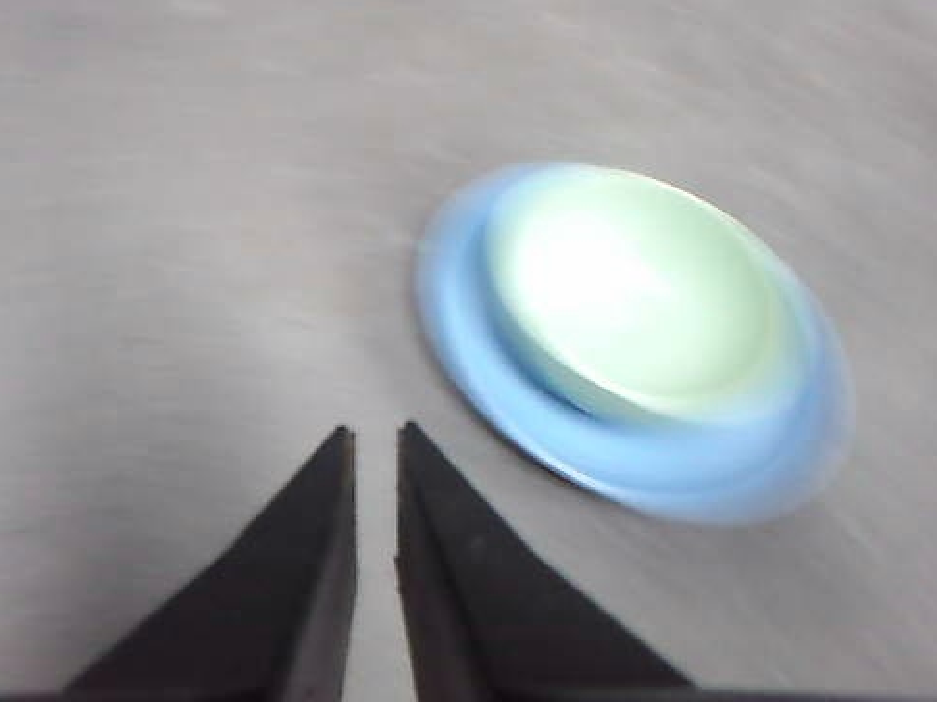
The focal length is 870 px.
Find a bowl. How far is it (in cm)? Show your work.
Location: (643, 287)
Opposite edges: (489, 294), (785, 294)
Size in the image = 785 − 489 = 296 px
Real size ≈ 14.7 cm
Distance from the camera = focal length × real size / size in the image = 870 × 14.7 / 296 = 43.2 cm
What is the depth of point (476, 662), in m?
0.07
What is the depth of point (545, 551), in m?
0.37
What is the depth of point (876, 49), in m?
0.67
